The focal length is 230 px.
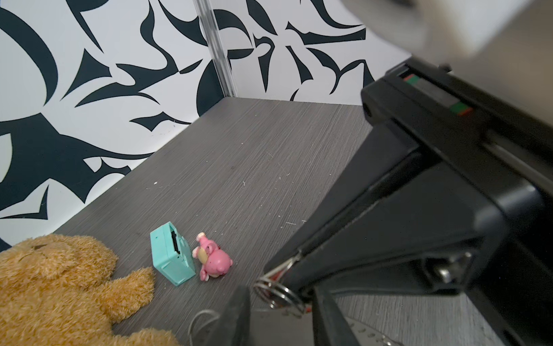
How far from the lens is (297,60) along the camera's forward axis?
661mm

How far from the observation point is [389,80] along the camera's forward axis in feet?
0.312

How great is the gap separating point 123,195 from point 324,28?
1.997ft

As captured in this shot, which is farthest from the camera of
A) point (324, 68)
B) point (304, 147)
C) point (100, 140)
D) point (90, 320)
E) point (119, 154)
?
point (324, 68)

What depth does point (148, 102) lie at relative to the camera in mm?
613

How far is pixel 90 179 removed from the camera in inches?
20.83

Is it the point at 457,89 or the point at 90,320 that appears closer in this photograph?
the point at 457,89

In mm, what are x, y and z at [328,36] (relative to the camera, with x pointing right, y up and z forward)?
(136, 331, 581)

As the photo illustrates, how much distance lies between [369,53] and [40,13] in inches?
26.94

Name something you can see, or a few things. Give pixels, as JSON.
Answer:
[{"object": "keyring", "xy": [274, 293]}]

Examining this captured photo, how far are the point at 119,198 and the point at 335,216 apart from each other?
550mm

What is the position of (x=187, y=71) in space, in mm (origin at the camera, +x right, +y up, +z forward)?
(-273, 293, 698)

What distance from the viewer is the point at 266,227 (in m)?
0.363

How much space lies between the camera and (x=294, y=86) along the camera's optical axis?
718mm

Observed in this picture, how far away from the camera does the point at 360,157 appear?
87mm

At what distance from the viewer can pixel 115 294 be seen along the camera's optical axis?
0.961 feet

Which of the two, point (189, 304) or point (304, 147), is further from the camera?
point (304, 147)

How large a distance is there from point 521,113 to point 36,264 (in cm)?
41.6
